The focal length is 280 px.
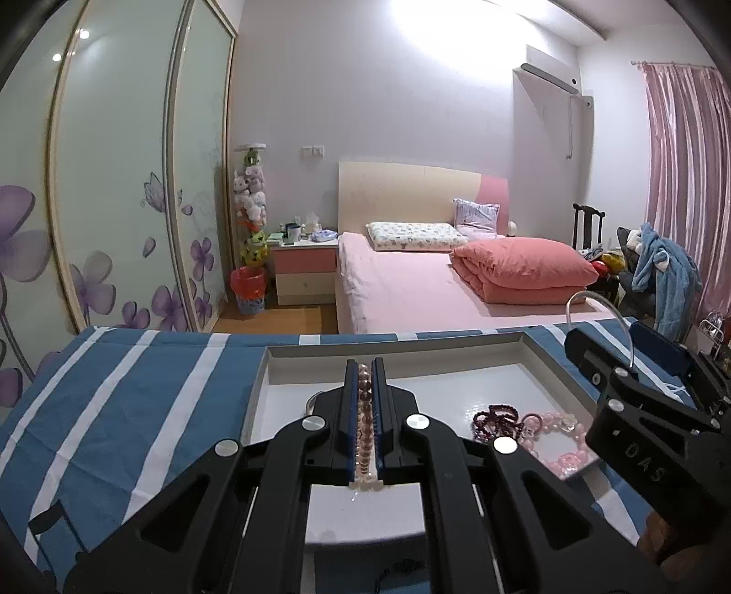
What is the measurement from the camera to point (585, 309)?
1108 mm

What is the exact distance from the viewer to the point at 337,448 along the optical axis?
0.232ft

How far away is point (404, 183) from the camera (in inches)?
79.67

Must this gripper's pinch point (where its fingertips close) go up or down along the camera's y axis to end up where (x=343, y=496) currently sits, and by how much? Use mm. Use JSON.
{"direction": "down", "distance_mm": 113}

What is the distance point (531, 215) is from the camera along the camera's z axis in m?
2.31

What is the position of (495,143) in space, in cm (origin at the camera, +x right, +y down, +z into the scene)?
(113.9, -134.2, 201.2)

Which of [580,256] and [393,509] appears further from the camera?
[580,256]

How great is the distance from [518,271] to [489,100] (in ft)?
6.00

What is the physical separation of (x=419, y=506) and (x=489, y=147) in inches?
101.51

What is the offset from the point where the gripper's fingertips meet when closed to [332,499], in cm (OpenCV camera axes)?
(-2.3, 11.4, 3.6)

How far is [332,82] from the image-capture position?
1686 millimetres

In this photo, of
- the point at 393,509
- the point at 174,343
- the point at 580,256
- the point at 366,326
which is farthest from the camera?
the point at 580,256

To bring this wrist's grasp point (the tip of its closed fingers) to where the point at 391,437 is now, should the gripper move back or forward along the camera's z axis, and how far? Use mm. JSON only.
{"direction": "back", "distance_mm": 57}

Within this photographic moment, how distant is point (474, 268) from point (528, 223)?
1532mm

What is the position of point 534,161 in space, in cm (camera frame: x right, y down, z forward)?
(161.9, -128.3, 210.3)

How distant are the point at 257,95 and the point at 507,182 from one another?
2.23m

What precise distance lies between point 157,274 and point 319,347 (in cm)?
123.7

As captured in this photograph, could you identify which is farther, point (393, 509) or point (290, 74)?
point (290, 74)

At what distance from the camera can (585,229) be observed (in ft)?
6.40

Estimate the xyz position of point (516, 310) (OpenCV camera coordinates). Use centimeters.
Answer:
(67.4, 6.1, 112.9)

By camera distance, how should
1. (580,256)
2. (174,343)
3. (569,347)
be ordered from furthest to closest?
1. (580,256)
2. (174,343)
3. (569,347)

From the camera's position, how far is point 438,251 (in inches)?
70.79

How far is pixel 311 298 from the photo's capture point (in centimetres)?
200.3

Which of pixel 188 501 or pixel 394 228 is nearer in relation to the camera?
pixel 188 501

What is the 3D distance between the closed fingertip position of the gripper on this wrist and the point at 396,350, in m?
0.18

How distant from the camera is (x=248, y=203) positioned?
1795mm

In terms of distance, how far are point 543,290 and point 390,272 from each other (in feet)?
2.56
